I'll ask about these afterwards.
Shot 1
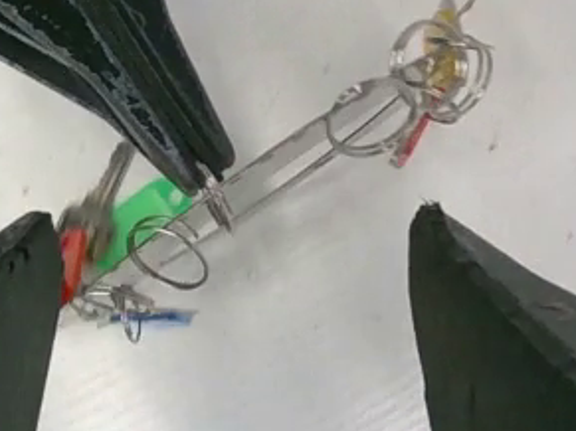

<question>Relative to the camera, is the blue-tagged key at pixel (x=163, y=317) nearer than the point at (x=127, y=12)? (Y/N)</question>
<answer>N</answer>
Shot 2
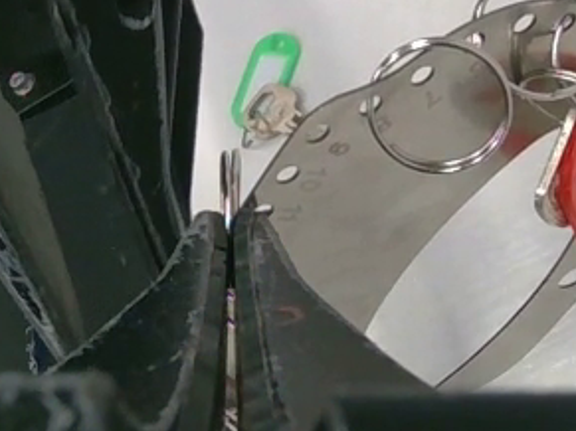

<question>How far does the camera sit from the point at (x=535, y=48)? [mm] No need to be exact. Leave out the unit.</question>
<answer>158</answer>
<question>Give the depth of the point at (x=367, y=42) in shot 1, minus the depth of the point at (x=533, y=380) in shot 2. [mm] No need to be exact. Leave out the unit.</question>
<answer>61</answer>
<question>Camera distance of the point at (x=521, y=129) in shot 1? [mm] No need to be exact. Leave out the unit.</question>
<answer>336</answer>
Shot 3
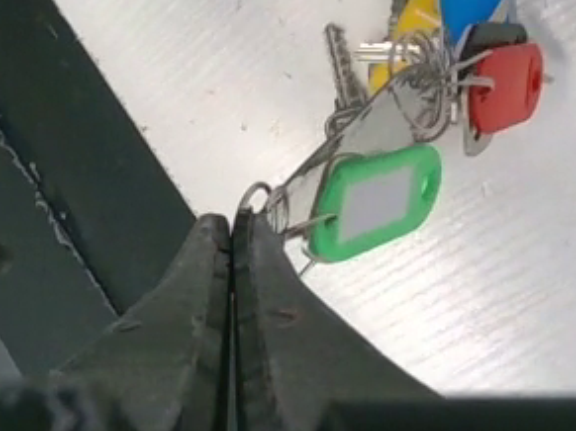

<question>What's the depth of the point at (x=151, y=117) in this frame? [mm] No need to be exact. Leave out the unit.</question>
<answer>362</answer>
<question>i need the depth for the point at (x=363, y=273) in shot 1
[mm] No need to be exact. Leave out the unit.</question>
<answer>335</answer>
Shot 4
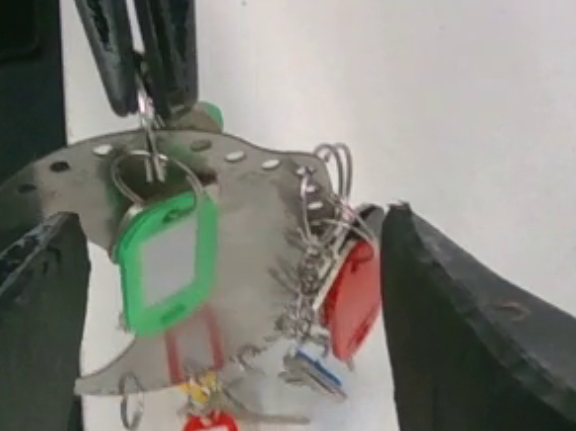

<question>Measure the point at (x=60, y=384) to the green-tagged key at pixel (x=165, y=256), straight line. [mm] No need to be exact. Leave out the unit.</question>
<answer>50</answer>
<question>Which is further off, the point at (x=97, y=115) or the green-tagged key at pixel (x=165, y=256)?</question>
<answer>point at (x=97, y=115)</answer>
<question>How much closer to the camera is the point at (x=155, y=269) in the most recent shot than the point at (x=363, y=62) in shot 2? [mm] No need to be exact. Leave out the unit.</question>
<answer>186</answer>
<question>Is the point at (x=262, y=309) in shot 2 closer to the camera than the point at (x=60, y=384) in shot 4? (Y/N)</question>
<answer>Y</answer>
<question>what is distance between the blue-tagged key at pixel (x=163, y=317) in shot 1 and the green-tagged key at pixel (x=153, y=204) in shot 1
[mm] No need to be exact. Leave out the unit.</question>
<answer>44</answer>
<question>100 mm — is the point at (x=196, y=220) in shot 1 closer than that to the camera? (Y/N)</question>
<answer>N</answer>
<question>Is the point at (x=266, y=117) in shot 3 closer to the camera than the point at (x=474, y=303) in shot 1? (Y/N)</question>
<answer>N</answer>
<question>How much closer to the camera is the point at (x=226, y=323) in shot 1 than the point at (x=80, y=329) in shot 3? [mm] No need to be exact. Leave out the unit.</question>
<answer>62</answer>
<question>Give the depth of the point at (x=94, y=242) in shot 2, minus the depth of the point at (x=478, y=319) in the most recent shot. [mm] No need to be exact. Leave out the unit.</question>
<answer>83</answer>
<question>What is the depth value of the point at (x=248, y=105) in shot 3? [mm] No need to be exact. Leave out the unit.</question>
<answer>344</answer>
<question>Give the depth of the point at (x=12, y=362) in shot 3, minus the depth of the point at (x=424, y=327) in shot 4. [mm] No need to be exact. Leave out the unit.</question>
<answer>302</answer>
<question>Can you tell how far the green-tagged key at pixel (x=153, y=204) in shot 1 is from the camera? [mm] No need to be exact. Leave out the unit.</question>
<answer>339</answer>
